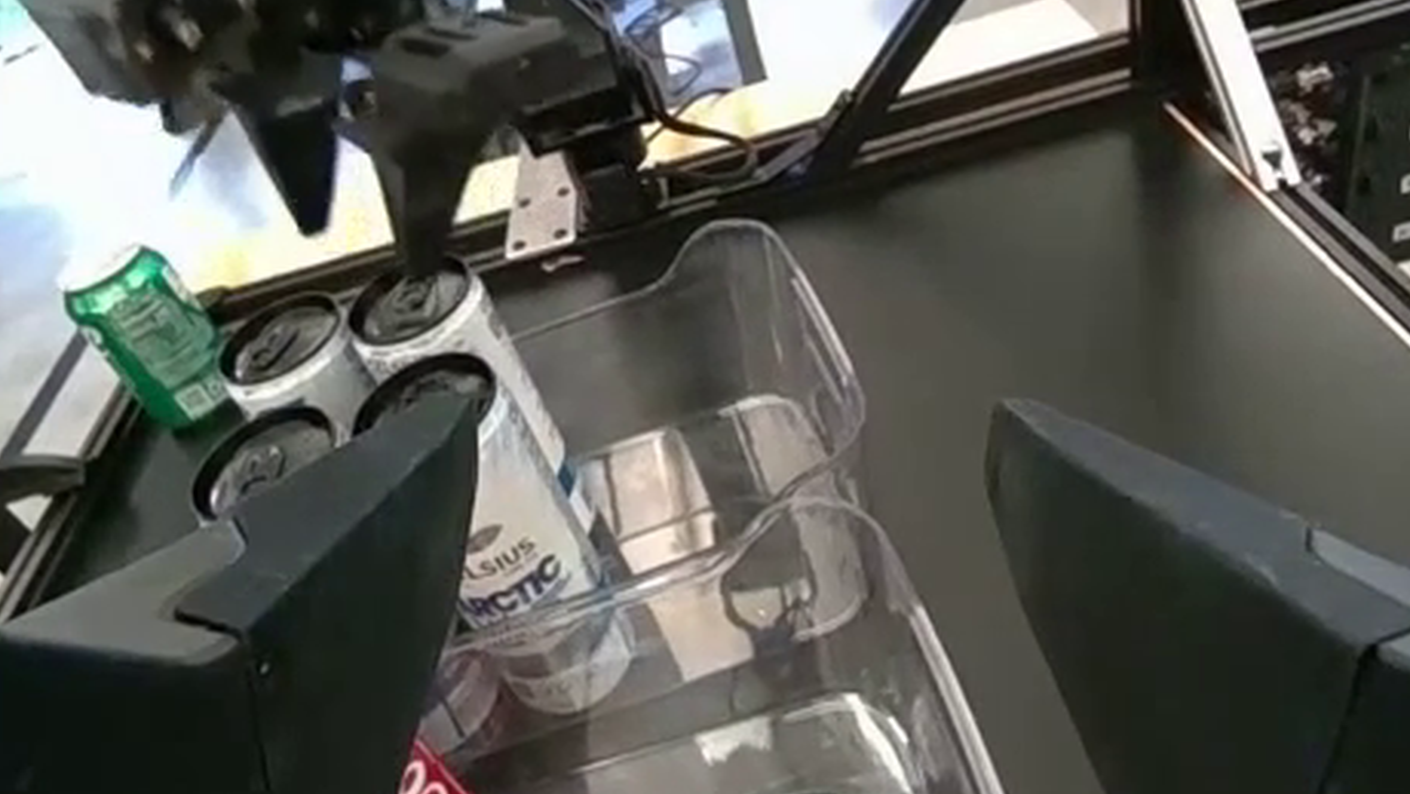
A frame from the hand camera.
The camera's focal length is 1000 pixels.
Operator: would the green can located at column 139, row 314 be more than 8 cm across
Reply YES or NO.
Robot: NO
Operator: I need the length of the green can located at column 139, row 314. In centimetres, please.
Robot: 12.0 cm
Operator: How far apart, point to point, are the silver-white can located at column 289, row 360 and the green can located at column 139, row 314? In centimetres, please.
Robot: 27.6 cm
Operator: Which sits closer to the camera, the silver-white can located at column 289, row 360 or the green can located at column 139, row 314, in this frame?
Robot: the silver-white can
